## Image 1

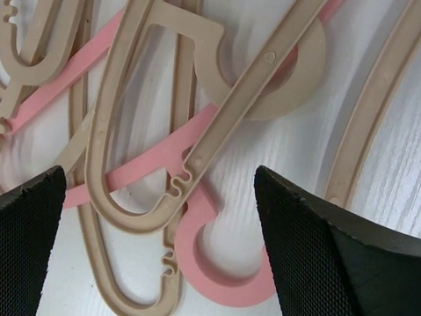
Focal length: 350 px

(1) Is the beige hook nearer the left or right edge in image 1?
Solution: right
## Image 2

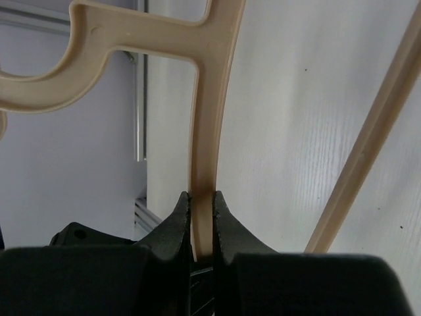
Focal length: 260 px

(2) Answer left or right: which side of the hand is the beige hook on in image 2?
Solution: right
